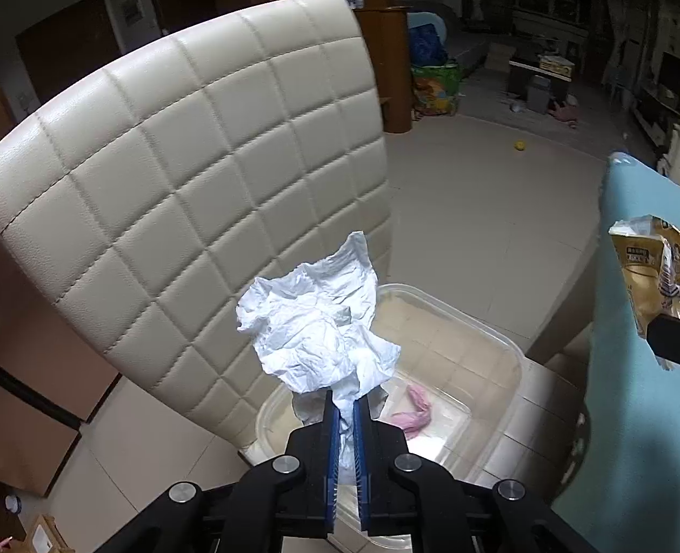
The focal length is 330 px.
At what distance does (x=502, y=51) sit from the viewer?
3.24 m

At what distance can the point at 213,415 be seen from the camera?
34.5cm

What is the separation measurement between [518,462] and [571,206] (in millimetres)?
1598

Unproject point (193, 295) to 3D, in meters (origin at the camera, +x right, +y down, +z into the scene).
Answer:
(-0.132, 0.015, 0.279)

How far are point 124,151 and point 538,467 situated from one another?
61.9 centimetres

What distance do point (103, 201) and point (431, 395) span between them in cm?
48.1

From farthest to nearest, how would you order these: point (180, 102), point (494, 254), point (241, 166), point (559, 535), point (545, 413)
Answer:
point (494, 254) → point (545, 413) → point (241, 166) → point (180, 102) → point (559, 535)

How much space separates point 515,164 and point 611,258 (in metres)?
1.76

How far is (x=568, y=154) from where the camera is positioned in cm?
184.3

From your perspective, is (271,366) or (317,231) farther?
(317,231)

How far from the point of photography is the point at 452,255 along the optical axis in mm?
1298

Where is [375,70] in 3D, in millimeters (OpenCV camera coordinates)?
(216, -1302, 1787)

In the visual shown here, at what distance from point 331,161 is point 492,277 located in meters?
1.05

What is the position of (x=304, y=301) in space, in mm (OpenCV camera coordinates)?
(-15, 10, 140)

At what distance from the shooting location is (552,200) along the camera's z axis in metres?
1.49

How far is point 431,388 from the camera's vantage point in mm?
478

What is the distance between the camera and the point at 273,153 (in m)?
0.30

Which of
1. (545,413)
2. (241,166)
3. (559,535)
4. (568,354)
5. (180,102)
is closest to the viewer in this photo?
(559,535)

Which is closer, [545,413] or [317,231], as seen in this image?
[317,231]

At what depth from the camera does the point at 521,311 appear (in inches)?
42.51

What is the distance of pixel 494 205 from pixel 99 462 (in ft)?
6.72

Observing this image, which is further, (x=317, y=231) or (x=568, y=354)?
(x=568, y=354)

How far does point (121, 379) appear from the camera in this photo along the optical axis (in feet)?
3.55
